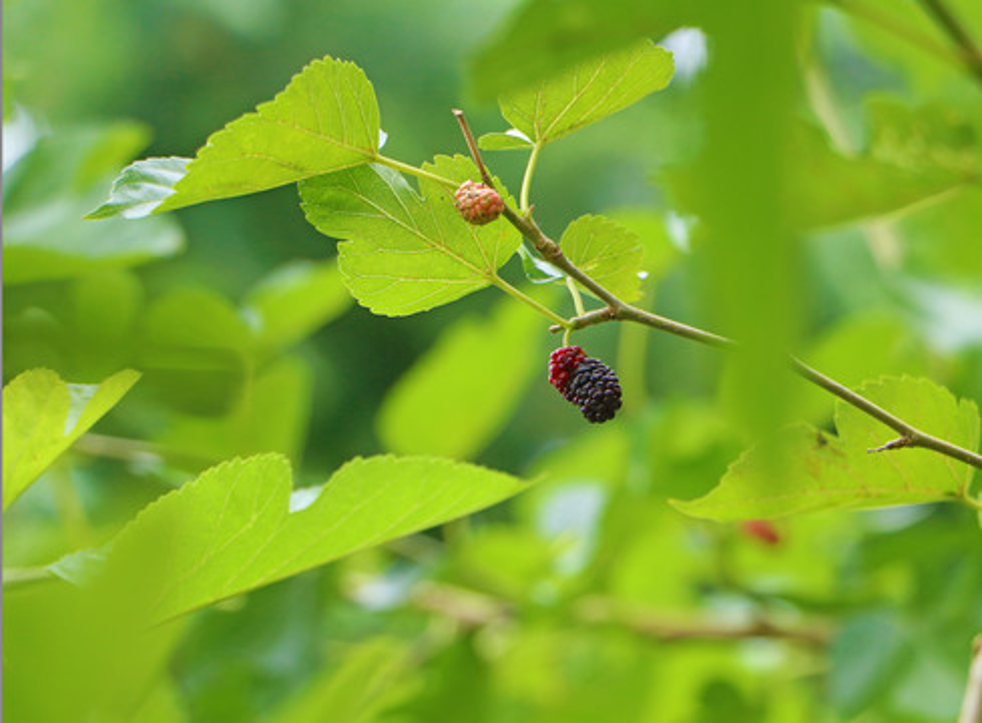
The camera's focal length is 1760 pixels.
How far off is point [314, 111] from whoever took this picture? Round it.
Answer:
0.36 metres
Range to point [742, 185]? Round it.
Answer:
0.22 metres
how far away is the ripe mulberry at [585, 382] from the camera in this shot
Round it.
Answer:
0.38 metres
